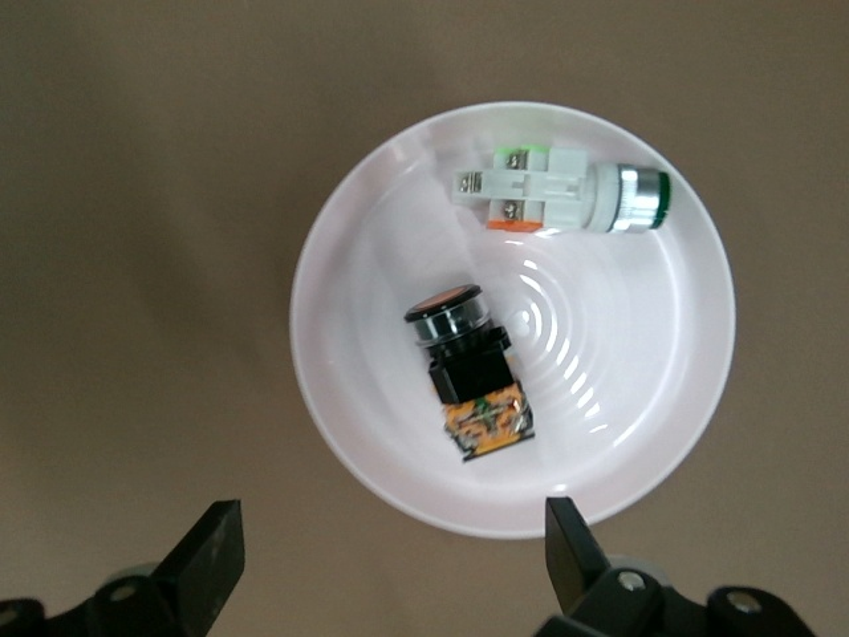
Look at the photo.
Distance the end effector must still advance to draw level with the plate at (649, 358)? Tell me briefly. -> About 6.2 centimetres.
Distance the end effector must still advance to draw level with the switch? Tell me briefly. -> About 3.9 centimetres.
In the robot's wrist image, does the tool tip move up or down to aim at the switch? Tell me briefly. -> Move the hand up.
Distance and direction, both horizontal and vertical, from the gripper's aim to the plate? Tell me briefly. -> That's 10.8 centimetres right and 3.6 centimetres up.
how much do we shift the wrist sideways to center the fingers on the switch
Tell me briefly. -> It comes to 6.0 centimetres right.
